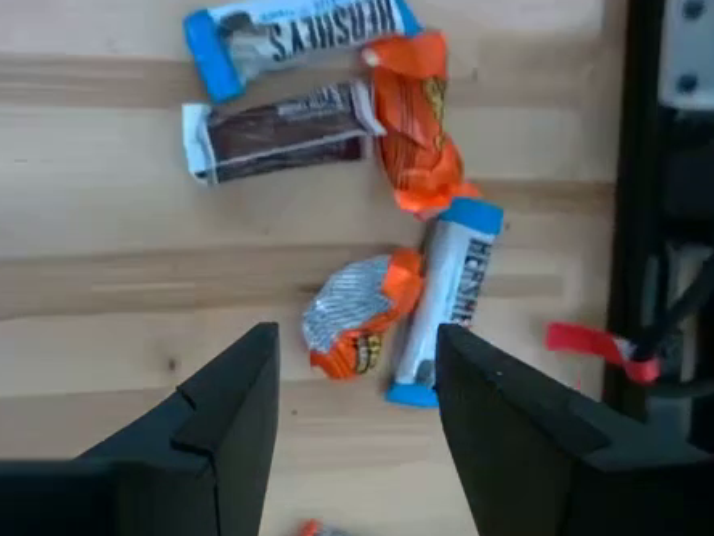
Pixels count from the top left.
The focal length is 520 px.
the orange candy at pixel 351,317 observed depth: 20.9 centimeters.
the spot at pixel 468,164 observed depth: 23.5 centimeters.
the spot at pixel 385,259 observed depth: 21.9 centimeters.
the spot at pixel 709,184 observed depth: 21.2 centimeters.
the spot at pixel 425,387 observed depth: 23.3 centimeters.
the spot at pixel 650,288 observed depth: 24.9 centimeters.
